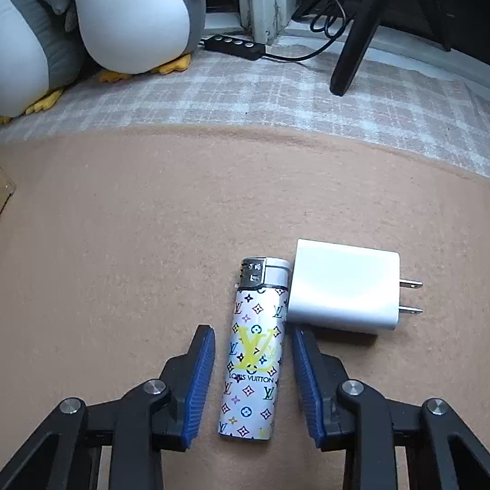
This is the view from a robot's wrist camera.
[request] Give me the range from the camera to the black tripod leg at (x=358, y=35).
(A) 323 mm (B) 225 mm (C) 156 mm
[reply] (C)
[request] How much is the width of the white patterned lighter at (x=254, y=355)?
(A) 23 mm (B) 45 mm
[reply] (A)
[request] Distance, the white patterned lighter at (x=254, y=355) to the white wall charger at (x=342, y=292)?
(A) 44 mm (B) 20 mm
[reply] (A)
